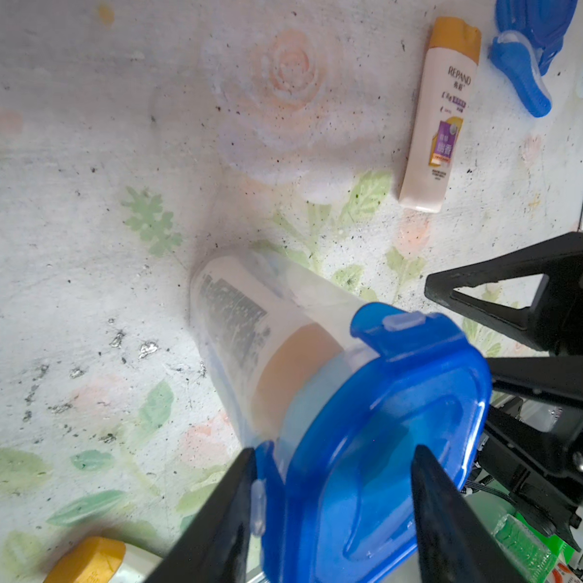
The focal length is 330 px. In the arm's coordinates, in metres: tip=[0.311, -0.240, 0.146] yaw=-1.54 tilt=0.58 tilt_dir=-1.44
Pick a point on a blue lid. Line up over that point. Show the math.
Blue lid: at (339, 533)
Where the gripper would land: (338, 467)
Offset right in the image ≈ -0.005 m
Offset up in the image ≈ -0.012 m
Image right, in the arm's axes = (cos(yaw), sin(yaw)) = (cos(-1.54), sin(-1.54)) = (0.031, -1.000)
Image up, in the arm's axes = (-sin(yaw), cos(yaw)) = (1.000, 0.031)
Move = offset right × image right + offset up × image up = -0.005 × (0.031, -1.000) + (-0.012) × (1.000, 0.031) = (-0.012, 0.005) m
Target = tip + move = (0.311, -0.240) + (-0.012, 0.005) = (0.299, -0.235) m
Length of the move = √((-0.012)² + 0.005²) = 0.013 m
Lined up to begin with (within 0.02 m)? 0.013 < 0.02, so yes
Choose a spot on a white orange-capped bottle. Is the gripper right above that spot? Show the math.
White orange-capped bottle: at (453, 55)
Where the gripper would land: (338, 467)
Offset right in the image ≈ 0.171 m
Offset up in the image ≈ 0.127 m
Image right, in the arm's axes = (cos(yaw), sin(yaw)) = (cos(-1.54), sin(-1.54)) = (0.031, -1.000)
Image up, in the arm's axes = (-sin(yaw), cos(yaw)) = (1.000, 0.031)
Move = offset right × image right + offset up × image up = 0.171 × (0.031, -1.000) + 0.127 × (1.000, 0.031) = (0.132, -0.167) m
Target = tip + move = (0.311, -0.240) + (0.132, -0.167) = (0.443, -0.407) m
Length of the move = √(0.132² + (-0.167)²) = 0.213 m
Lined up (within 0.02 m)? 0.213 ≥ 0.02, so no
